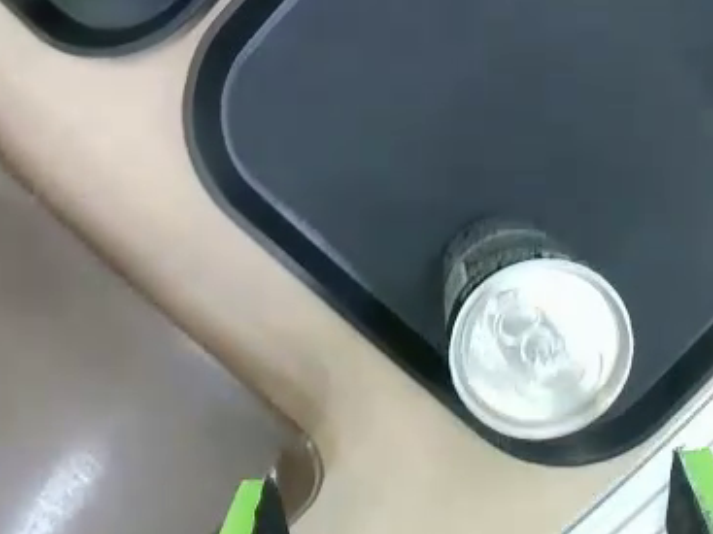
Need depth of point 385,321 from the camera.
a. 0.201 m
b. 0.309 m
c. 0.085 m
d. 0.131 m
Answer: b. 0.309 m
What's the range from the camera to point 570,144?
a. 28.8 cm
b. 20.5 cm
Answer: a. 28.8 cm
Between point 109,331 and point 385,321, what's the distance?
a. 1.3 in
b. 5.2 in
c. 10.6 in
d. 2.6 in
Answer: b. 5.2 in
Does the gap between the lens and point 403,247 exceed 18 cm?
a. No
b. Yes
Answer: b. Yes
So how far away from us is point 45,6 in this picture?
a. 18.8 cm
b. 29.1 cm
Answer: b. 29.1 cm
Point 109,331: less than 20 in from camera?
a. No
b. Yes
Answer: b. Yes
